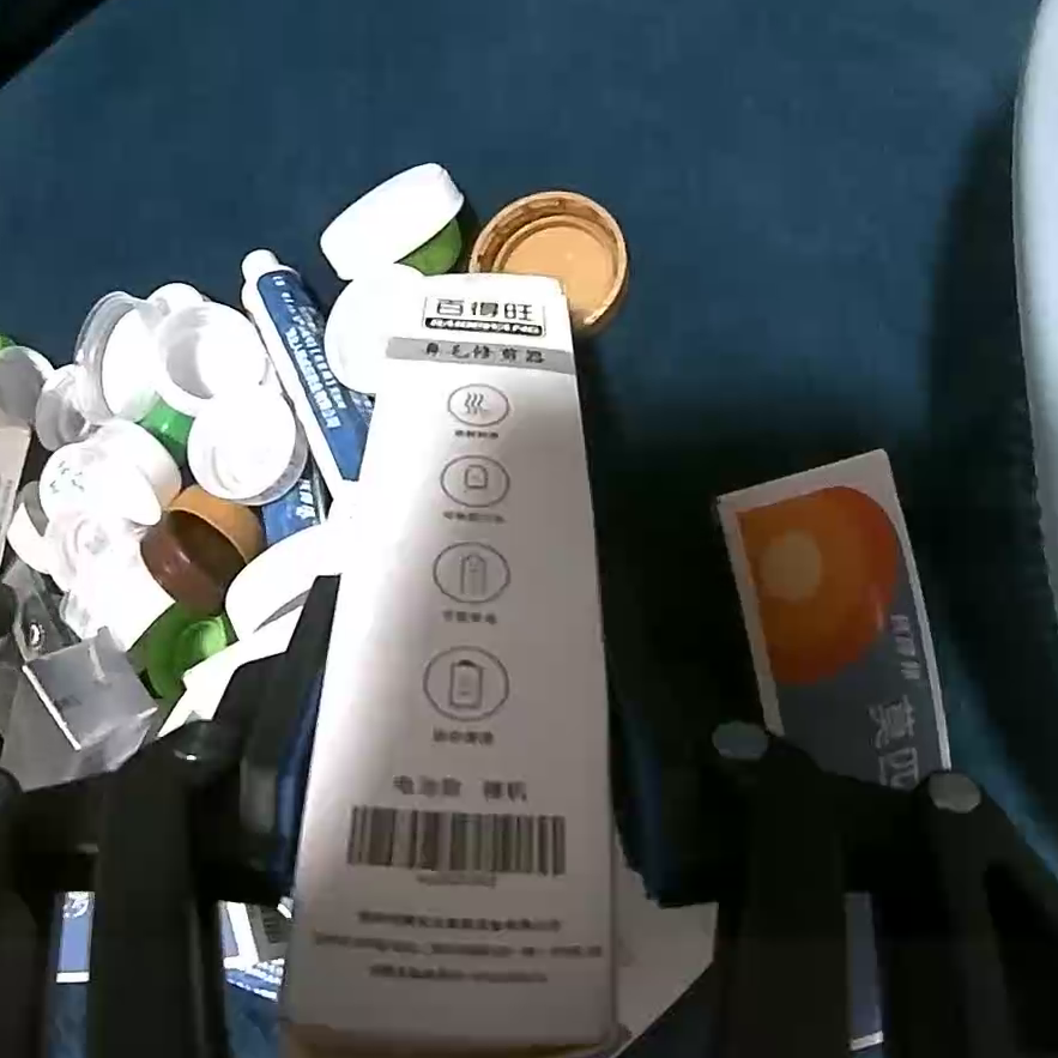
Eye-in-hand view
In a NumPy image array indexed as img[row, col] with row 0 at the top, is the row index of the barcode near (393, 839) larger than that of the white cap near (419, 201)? yes
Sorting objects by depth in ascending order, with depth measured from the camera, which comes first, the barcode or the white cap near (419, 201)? the barcode
